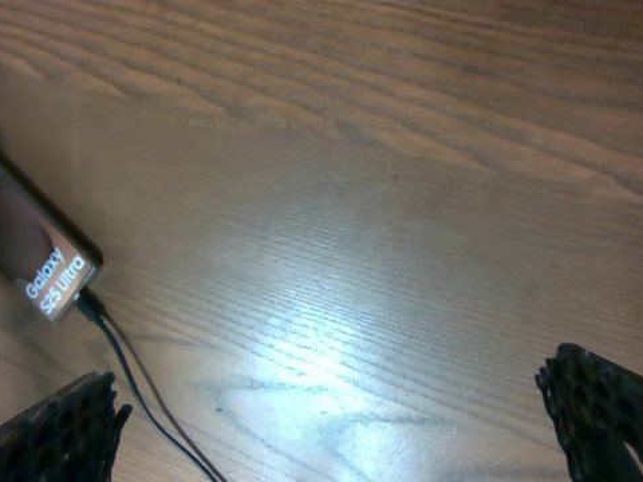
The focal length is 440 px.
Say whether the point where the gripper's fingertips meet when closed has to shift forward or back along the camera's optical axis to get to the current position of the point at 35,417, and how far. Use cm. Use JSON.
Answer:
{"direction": "back", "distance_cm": 2.2}

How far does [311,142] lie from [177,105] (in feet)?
0.349

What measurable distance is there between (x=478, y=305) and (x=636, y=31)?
189mm

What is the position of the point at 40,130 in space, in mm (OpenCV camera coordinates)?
(-229, -90, 348)

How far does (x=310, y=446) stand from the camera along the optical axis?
0.343 meters

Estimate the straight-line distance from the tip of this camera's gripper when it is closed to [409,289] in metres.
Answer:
0.220

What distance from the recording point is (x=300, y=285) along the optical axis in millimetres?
322

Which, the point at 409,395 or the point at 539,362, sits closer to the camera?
the point at 539,362

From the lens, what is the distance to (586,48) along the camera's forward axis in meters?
0.260

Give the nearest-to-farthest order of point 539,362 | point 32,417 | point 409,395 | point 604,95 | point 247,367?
1. point 32,417
2. point 604,95
3. point 539,362
4. point 409,395
5. point 247,367

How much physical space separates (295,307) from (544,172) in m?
0.192

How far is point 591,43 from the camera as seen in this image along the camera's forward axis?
0.259 m

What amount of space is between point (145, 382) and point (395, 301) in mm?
224

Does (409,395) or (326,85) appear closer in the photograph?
(326,85)

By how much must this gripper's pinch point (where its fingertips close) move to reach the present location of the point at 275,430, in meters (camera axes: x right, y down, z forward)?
(-0.035, 0.117, 0.252)

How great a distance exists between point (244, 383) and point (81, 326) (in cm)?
15.4

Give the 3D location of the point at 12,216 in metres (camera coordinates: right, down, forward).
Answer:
(-0.261, -0.021, 0.359)

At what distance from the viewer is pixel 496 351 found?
0.984 ft

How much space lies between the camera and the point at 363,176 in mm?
300

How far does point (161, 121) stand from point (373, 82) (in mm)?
160

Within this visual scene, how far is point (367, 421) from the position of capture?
0.328m

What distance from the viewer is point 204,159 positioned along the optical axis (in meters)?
0.322

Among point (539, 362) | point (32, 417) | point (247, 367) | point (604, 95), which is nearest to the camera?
point (32, 417)

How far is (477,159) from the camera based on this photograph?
0.283 meters

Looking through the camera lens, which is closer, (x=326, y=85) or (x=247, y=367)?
(x=326, y=85)

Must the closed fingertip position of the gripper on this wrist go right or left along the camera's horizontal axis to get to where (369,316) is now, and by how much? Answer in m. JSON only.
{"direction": "right", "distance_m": 0.036}

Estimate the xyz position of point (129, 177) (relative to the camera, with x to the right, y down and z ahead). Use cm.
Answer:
(-15.1, -5.0, 33.8)
